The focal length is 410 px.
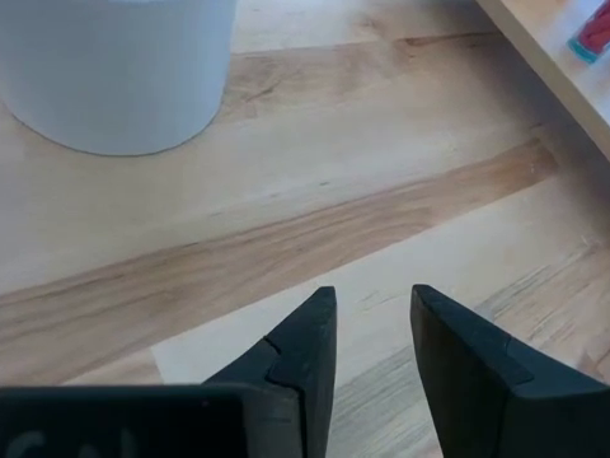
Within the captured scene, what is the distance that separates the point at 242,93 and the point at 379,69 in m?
0.09

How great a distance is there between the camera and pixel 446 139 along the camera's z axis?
0.783ft

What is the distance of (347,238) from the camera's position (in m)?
0.19

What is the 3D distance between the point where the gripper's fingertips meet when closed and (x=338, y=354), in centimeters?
6.1

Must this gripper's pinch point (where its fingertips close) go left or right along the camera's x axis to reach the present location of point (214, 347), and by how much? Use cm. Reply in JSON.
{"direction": "left", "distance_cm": 5.1}

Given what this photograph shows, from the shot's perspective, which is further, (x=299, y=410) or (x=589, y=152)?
(x=589, y=152)

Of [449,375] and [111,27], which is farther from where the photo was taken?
[111,27]

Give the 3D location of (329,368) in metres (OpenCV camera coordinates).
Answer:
(0.005, 0.030, 0.088)

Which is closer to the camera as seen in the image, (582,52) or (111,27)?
(111,27)

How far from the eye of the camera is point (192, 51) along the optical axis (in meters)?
0.15

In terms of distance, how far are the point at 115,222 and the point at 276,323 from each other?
7.3 cm

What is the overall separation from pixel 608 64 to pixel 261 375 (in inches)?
11.99

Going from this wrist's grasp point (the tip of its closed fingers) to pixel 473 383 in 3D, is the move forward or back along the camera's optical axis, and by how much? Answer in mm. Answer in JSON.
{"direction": "back", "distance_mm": 42}

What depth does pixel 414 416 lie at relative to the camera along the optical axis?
6.19 inches

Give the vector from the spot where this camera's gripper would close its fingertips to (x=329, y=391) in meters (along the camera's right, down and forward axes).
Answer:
(-0.013, 0.015, -0.018)

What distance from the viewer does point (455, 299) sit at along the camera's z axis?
18.8cm

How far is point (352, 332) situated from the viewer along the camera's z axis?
0.17 m

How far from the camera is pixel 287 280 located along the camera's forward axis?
170mm

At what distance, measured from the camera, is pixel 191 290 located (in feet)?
0.52

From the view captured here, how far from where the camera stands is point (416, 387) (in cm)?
16.3

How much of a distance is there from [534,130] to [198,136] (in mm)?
220

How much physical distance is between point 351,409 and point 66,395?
0.13 metres

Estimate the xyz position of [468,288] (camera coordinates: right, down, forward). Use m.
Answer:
(0.079, 0.029, 0.193)

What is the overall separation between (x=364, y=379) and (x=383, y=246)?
6.2 cm

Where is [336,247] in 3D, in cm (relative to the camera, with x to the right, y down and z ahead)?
(1.4, 0.8, 18.4)

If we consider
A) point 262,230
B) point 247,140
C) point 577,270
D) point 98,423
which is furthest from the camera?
point 577,270

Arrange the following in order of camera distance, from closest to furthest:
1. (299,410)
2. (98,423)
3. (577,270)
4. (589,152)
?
(98,423) < (299,410) < (577,270) < (589,152)
